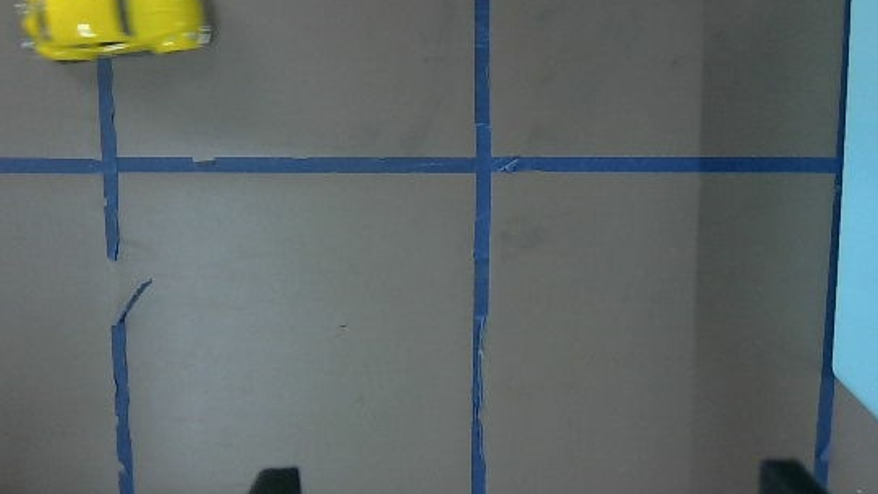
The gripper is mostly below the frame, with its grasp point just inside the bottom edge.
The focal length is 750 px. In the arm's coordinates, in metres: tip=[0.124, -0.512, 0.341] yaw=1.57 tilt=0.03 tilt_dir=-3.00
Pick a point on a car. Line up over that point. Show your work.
Car: at (72, 21)
Where the gripper would land: (492, 262)
Error right in the picture ~ -0.253 m
Error up in the picture ~ 0.156 m
Picture right, in the arm's axes = (cos(yaw), sin(yaw)) = (cos(1.57), sin(1.57)) = (0.001, 1.000)
Picture up, in the arm's axes = (-sin(yaw), cos(yaw)) = (-1.000, 0.001)
Move = error right * picture right + error up * picture up = -0.253 * (0.001, 1.000) + 0.156 * (-1.000, 0.001) = (-0.156, -0.253) m
Target = tip + move = (0.124, -0.512) + (-0.156, -0.253) = (-0.032, -0.765) m
Distance to move = sqrt((-0.156)**2 + (-0.253)**2) = 0.297 m
Lined up before moving (within 0.02 m)? 0.297 >= 0.02, so no
